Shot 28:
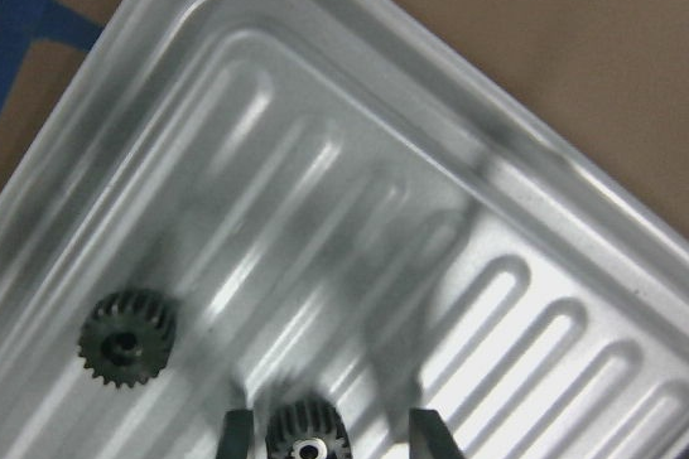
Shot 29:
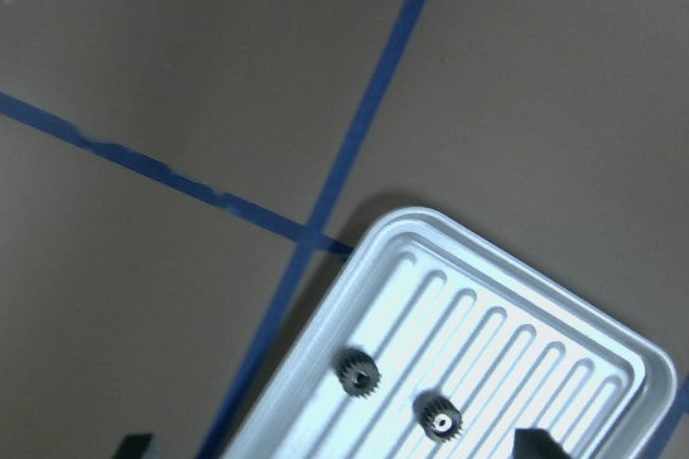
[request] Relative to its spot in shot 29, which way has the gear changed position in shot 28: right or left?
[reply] left
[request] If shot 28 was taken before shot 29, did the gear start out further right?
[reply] no
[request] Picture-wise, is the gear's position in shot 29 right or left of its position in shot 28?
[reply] right
